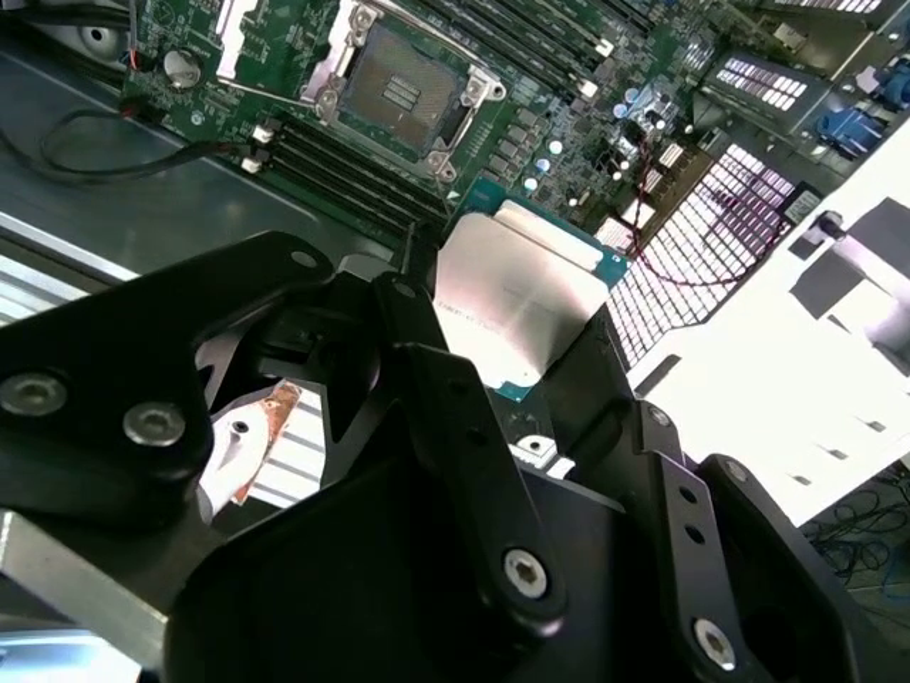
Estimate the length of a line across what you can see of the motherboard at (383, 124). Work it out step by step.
True size ≈ 30.9 cm
Edge pixels: (162, 124), (687, 124)
Size in the image = 687 − 162 = 525 px
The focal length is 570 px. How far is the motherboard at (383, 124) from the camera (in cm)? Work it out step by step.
Depth = focal length × true size ÷ size in the image = 570 × 30.9 ÷ 525 = 33.5 cm
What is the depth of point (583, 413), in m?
0.135
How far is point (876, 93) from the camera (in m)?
0.212
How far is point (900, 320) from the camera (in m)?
0.413
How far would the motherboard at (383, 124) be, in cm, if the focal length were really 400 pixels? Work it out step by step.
Depth = focal length × true size ÷ size in the image = 400 × 30.9 ÷ 525 = 23.5 cm
